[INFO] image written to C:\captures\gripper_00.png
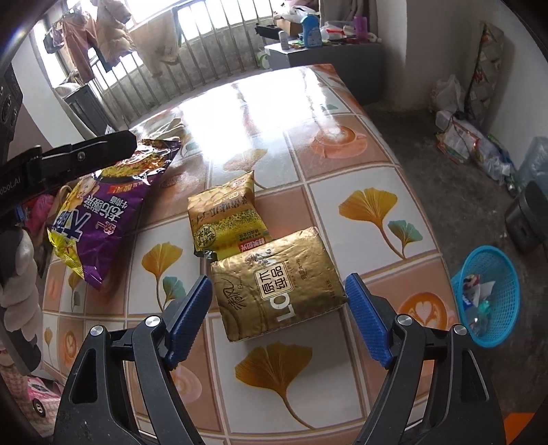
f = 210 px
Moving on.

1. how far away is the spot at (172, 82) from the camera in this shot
about 1653 mm
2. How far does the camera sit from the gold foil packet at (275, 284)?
about 118 mm
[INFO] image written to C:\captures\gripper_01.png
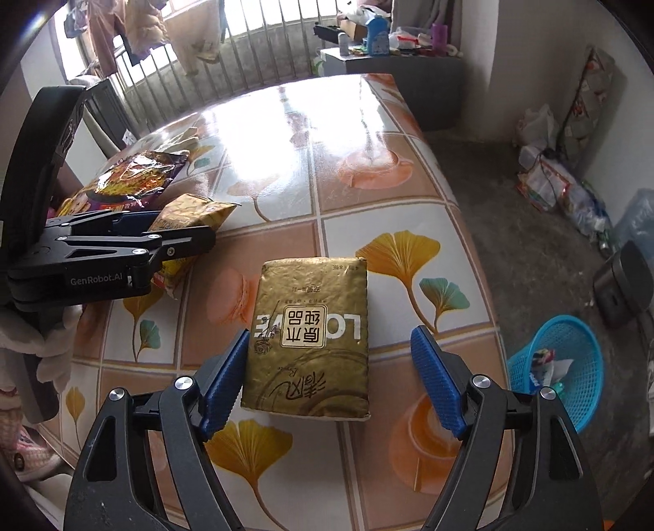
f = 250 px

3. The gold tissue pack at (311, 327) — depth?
about 99 mm
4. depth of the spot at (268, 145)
about 236 mm
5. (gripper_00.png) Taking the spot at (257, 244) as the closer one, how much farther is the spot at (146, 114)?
about 1631 mm
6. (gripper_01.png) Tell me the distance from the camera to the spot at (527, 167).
about 834 mm
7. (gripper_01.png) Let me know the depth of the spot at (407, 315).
about 128 mm
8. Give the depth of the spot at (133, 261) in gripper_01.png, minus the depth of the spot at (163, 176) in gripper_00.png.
-174 mm
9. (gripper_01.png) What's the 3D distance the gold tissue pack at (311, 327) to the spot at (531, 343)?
about 469 mm
